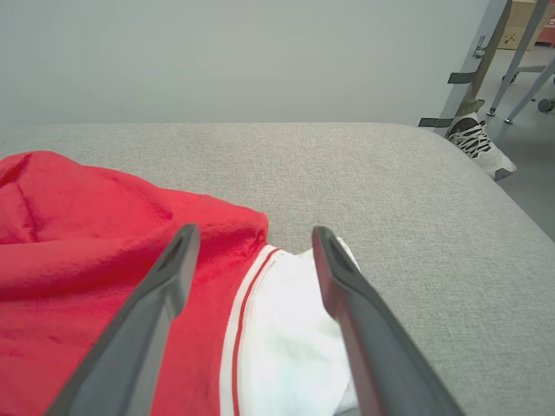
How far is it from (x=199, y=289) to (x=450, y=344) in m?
0.174

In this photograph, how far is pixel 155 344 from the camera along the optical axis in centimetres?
6.6

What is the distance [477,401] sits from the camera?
0.573 ft

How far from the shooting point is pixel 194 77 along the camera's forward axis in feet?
1.833

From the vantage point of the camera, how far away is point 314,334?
7.12 inches

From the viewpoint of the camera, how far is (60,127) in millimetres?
386

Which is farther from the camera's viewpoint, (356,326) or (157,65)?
(157,65)

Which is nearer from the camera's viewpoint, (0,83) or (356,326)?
(356,326)

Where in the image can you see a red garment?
[19, 277]

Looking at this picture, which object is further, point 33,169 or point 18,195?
point 33,169

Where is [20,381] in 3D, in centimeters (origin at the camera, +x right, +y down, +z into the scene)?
(-15.1, 10.4, 14.5)

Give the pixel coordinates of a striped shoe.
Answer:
(479, 144)

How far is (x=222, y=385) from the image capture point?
0.520 feet

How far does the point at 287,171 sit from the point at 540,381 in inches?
10.06

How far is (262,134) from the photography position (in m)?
0.397

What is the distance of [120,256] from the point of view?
17.7 cm

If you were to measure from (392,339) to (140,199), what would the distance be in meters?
0.234

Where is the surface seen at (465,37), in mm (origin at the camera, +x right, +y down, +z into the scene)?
(327, -299, 515)

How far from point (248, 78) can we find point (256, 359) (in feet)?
1.738
